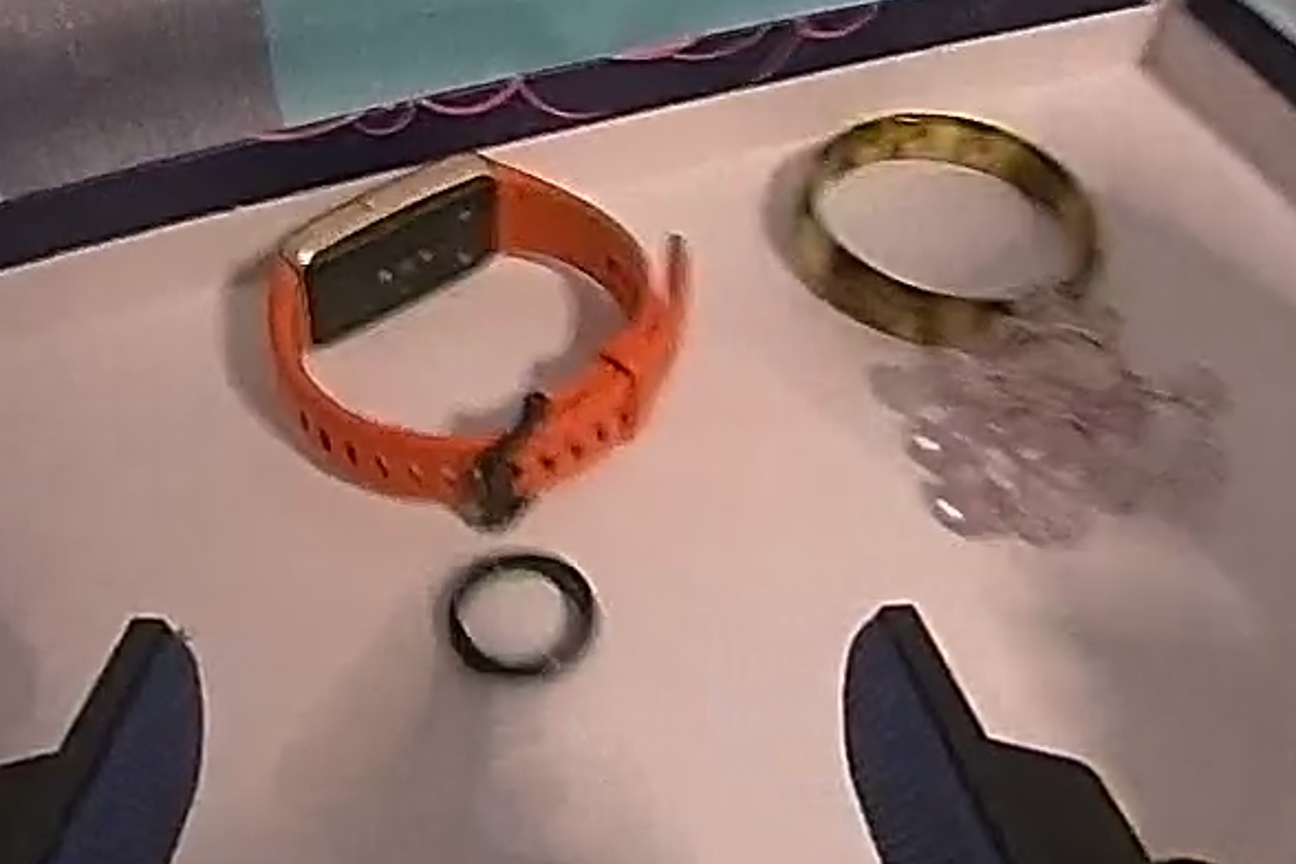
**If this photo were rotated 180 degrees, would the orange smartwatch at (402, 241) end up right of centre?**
Yes.

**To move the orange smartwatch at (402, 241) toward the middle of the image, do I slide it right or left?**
Right.

